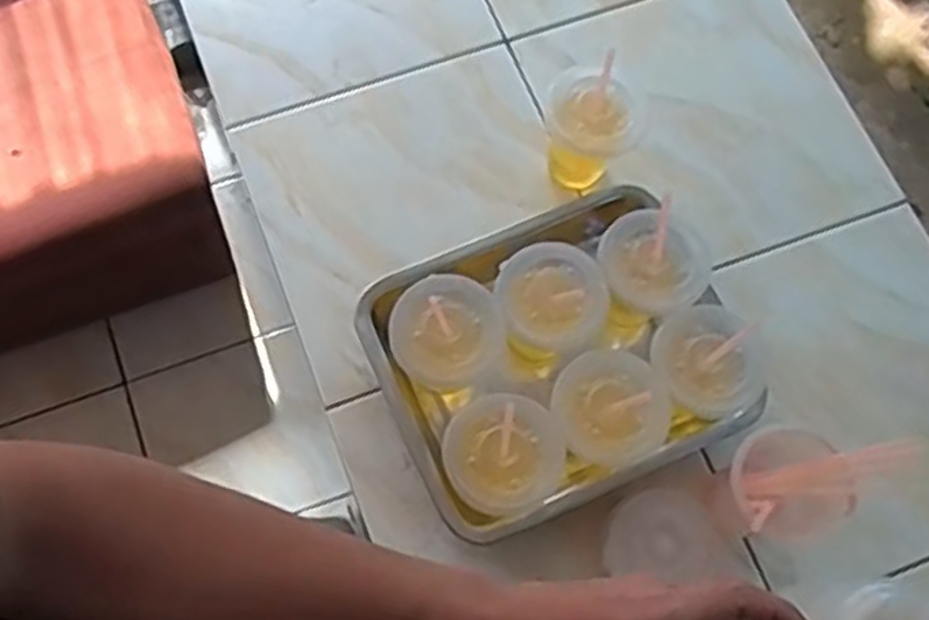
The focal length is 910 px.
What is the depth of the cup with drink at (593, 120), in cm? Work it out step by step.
Edge pixels: (580, 67), (580, 193)
Actual span ≈ 11.5 cm
Apparent span = 193 - 67 = 126 px
Depth = focal length × actual span / apparent span = 910 × 11.5 / 126 = 83.1 cm
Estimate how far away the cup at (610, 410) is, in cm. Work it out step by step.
Edge pixels: (612, 350), (612, 471)
Actual span ≈ 10.0 cm
Apparent span = 471 - 350 = 121 px
Depth = focal length × actual span / apparent span = 910 × 10.0 / 121 = 75.2 cm
